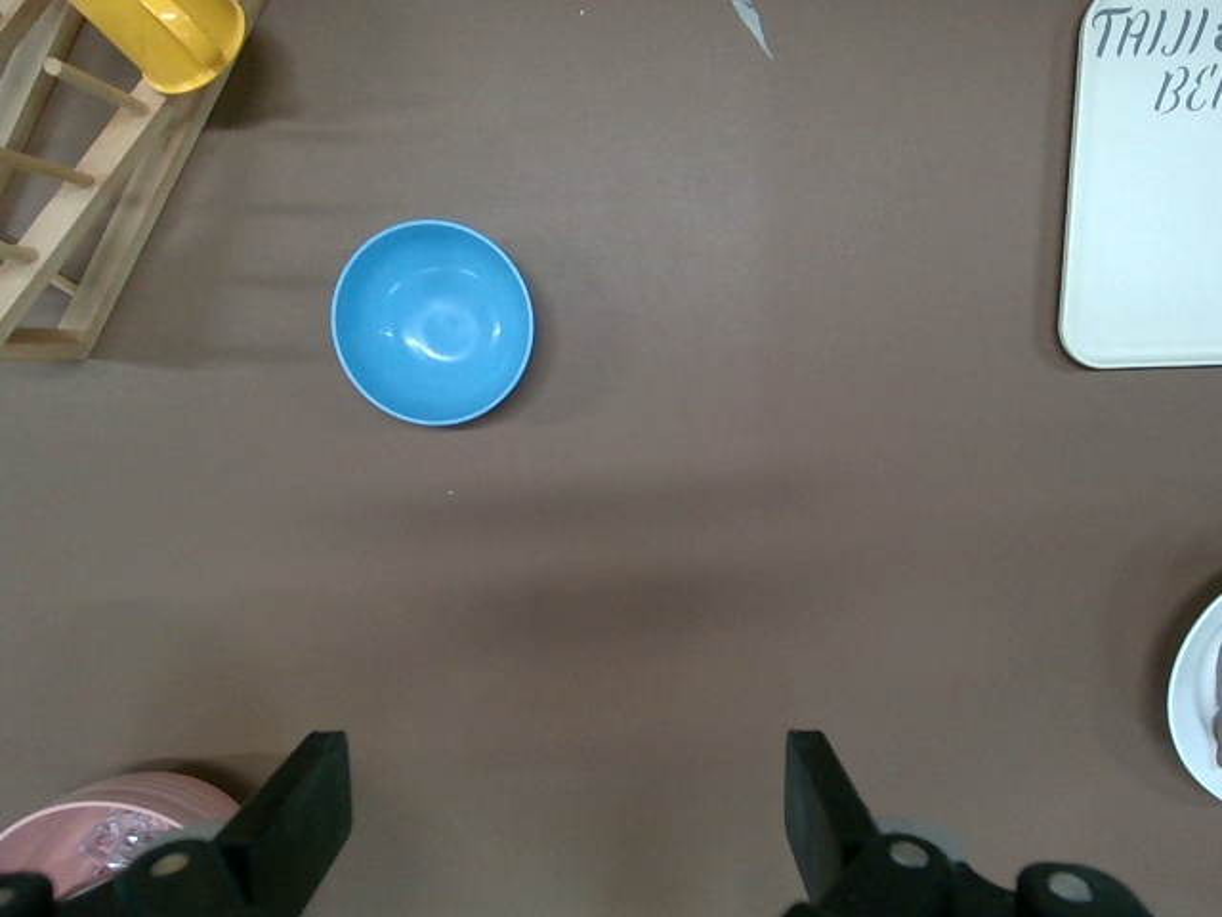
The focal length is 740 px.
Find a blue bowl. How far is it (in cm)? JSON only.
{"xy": [430, 306], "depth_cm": 53.3}
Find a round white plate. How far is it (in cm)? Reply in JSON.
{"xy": [1194, 673], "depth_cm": 57.0}
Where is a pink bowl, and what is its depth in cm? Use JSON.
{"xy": [44, 841], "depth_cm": 58.2}
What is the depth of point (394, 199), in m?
0.530
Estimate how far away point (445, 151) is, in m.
0.524
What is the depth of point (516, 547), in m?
0.574
